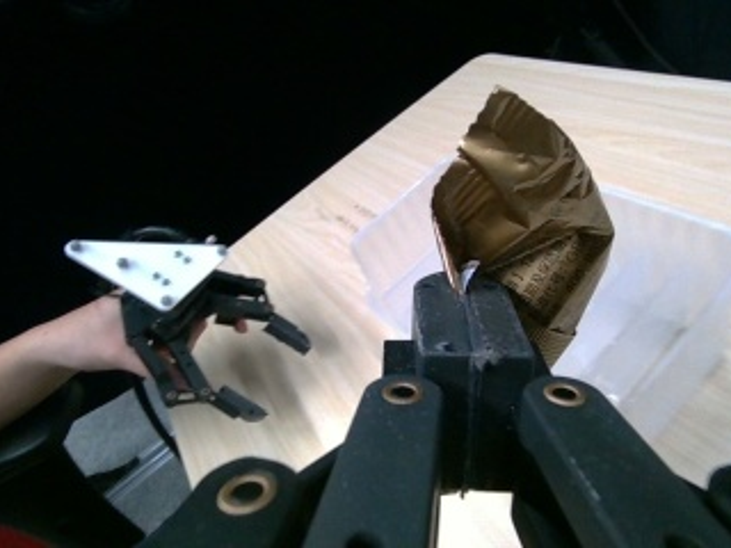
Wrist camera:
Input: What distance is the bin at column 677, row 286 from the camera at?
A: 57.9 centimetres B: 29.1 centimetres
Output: B
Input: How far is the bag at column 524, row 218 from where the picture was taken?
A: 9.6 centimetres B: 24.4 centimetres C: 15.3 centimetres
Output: A
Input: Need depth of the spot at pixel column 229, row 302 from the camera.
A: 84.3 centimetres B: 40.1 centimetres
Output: B
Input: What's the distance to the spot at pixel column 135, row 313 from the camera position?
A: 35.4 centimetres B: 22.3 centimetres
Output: A
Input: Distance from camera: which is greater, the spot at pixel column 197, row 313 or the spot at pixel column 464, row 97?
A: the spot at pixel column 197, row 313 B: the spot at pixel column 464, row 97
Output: B
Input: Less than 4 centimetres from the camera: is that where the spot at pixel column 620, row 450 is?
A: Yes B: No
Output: B
